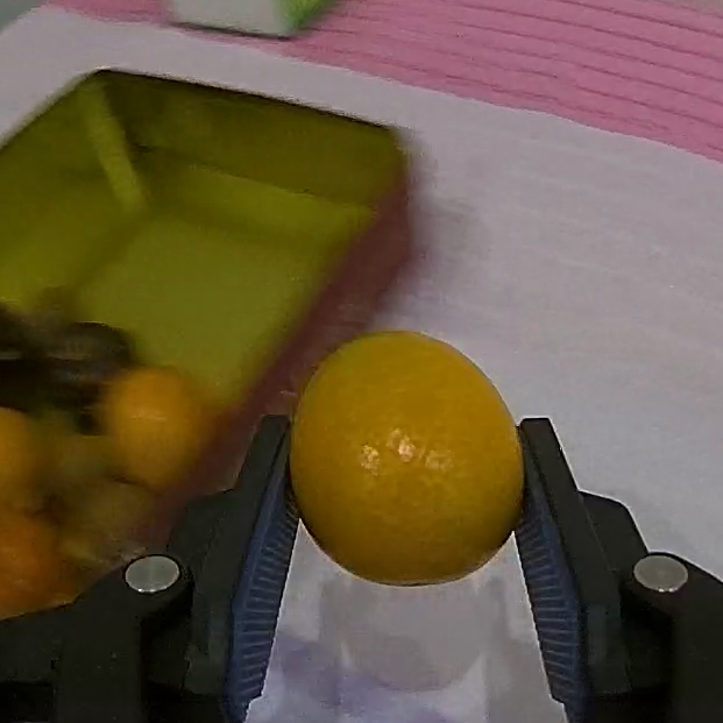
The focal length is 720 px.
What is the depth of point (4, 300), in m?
0.276
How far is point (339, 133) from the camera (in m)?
0.268
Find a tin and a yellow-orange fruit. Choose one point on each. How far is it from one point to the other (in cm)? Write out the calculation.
Tin: at (130, 211), depth ~ 30.9 cm
Yellow-orange fruit: at (406, 473), depth ~ 9.5 cm
Offset across the image ~ 13.3 cm
Depth offset = 30.9 - 9.5 = 21.4 cm
Total distance = sqrt(offset across the image**2 + depth offset**2) = sqrt(13.3**2 + 21.4**2) = 25.2 cm
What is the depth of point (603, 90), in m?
0.346
